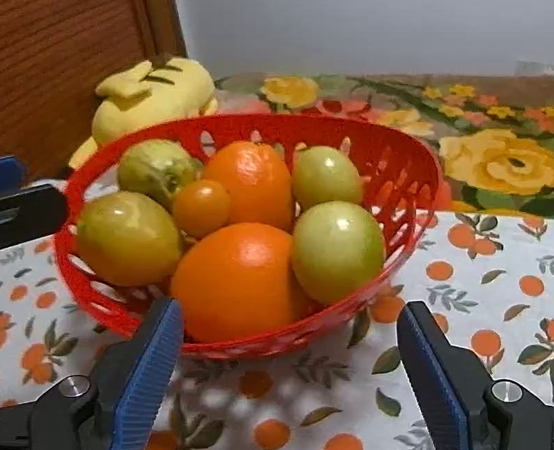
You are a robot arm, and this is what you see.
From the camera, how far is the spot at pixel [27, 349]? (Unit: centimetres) It's about 29.6cm away.
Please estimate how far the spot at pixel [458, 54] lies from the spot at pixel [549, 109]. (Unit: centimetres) Best guess: 96.4cm.
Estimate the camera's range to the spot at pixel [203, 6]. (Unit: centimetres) It's 211.3cm away.
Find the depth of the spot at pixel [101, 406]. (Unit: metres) That's 0.075m.
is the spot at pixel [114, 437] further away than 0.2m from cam no
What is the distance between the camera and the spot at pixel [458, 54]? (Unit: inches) Maybe 72.1in.
